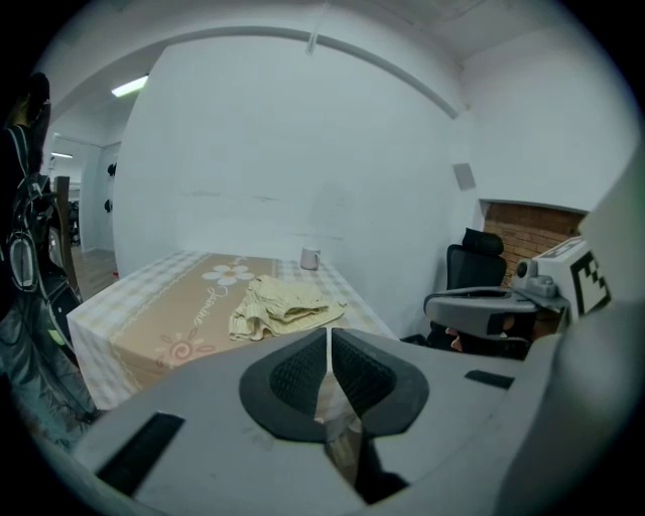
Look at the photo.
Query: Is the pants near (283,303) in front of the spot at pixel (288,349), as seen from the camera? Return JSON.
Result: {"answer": false}
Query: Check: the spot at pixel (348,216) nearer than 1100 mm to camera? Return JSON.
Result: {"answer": true}
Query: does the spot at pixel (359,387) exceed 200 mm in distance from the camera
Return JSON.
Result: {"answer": false}
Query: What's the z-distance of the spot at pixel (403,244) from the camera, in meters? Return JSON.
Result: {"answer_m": 0.92}
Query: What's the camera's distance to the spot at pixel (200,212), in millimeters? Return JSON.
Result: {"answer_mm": 576}
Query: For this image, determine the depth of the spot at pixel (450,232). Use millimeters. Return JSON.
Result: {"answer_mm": 1034}
